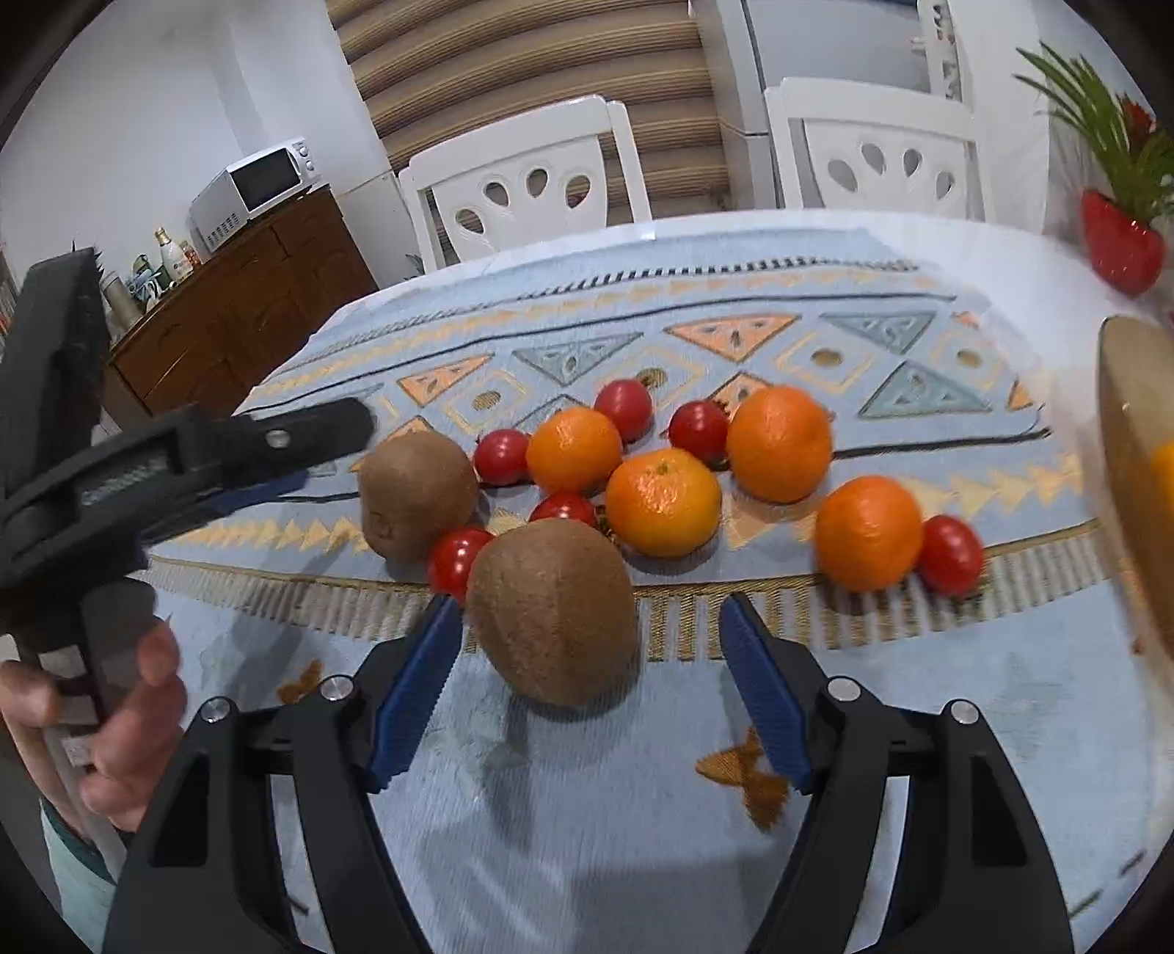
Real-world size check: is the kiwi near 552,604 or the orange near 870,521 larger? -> The kiwi.
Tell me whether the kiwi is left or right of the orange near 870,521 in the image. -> Left.
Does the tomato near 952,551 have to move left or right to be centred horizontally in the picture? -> Left.
